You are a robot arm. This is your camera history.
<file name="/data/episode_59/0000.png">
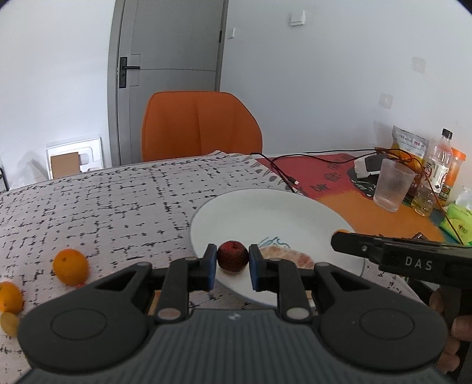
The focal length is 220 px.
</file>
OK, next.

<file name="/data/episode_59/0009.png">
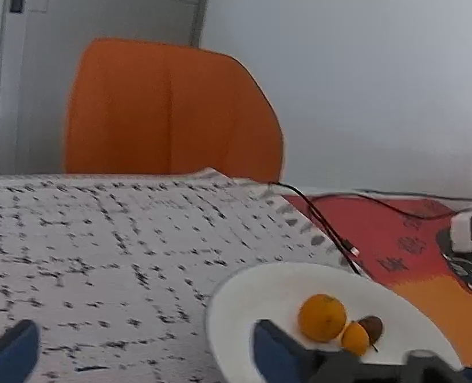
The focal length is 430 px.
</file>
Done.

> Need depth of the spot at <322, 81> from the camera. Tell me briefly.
Its depth is about 46.9 in.
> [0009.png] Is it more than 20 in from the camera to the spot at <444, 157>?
Yes
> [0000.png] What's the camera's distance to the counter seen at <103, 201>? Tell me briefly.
12.5 in.
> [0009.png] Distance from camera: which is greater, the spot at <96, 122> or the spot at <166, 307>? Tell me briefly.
The spot at <96, 122>, by depth.
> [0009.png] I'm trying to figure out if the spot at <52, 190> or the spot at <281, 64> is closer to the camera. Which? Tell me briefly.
The spot at <52, 190> is the nearer one.
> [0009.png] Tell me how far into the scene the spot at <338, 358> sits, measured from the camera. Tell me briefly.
Maybe 3.8 in.
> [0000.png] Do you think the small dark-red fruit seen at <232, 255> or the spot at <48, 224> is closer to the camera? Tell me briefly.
Should be the small dark-red fruit seen at <232, 255>.
